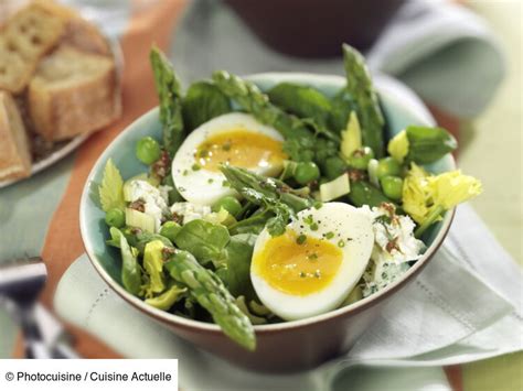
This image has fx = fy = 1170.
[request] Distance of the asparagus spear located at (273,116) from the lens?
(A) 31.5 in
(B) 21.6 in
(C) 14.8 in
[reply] B
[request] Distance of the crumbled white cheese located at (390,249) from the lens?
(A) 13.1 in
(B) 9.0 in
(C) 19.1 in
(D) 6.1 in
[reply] C
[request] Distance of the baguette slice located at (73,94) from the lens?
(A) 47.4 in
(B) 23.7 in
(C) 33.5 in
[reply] B
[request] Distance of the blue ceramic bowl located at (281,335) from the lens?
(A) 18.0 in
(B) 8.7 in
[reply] A
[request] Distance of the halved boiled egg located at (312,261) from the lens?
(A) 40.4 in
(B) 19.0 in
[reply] B
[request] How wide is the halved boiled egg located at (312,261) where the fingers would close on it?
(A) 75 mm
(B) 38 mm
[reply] B
